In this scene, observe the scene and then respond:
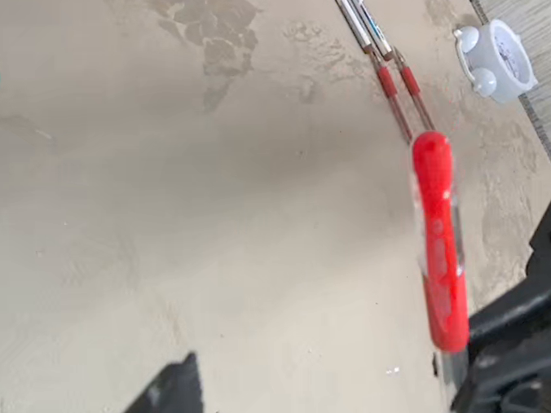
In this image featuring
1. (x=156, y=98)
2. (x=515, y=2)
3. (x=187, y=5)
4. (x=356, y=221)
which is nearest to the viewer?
(x=156, y=98)

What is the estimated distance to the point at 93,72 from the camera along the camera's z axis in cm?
35.4

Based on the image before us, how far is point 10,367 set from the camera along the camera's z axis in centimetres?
29.4

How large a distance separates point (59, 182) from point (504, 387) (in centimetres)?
25.2

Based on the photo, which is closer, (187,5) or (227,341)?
(227,341)

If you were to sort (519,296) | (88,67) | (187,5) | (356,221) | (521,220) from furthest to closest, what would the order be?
(521,220) → (356,221) → (187,5) → (88,67) → (519,296)

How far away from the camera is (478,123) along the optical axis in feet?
2.126

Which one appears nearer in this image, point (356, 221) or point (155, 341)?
point (155, 341)

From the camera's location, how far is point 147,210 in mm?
353

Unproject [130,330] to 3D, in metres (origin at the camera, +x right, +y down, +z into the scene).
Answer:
(-0.073, 0.057, 0.330)

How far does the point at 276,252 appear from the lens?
1.321 ft

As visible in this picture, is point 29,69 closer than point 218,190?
Yes

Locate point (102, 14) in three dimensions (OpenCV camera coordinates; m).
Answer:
(-0.112, -0.120, 0.368)

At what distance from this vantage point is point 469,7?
742 mm

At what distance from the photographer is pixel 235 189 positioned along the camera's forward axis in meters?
0.395

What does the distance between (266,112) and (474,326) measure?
29.4cm

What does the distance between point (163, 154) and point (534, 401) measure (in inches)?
10.36

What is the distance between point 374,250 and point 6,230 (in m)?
0.265

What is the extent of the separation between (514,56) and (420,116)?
0.846 feet

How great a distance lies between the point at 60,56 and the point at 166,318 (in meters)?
0.157

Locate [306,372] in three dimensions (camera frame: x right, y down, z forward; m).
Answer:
(0.024, 0.097, 0.391)

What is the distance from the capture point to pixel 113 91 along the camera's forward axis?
35.9 cm

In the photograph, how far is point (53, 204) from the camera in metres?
0.321
